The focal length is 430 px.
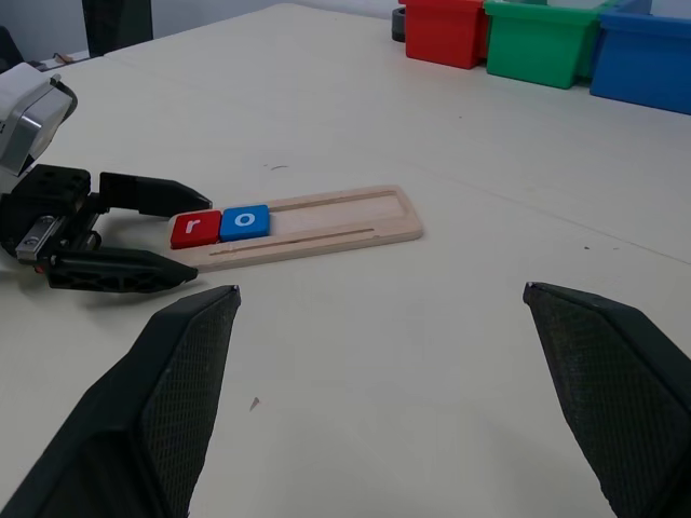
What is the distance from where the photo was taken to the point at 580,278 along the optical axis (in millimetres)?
245

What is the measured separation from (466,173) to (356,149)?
0.325 ft

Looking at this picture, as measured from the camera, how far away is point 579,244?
26.7 centimetres

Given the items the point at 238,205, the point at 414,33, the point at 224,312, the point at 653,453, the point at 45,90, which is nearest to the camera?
the point at 653,453

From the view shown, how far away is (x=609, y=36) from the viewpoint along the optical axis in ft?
1.378

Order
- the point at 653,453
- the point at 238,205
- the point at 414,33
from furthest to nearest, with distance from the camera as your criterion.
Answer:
the point at 414,33, the point at 238,205, the point at 653,453

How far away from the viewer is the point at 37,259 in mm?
217

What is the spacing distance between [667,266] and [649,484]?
240mm

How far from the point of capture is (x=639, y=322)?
0.073 metres

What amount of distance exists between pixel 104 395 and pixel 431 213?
0.877 ft

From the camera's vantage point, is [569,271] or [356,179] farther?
[356,179]

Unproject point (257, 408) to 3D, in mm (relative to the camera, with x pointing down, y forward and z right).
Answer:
(67, 191, -37)

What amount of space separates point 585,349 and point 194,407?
7.2cm

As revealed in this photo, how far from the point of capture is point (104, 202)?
28.1cm

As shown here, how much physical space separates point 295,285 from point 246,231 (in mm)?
55

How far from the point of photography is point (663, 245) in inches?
10.32

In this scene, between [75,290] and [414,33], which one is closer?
[75,290]

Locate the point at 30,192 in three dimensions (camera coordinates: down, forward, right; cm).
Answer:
(-3.6, 23.0, -16.8)

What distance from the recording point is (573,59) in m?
0.454

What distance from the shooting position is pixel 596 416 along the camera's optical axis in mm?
76

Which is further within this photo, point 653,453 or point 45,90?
point 45,90

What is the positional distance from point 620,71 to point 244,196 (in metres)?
0.397

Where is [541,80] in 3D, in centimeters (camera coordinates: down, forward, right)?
(-20.5, 48.6, 23.1)
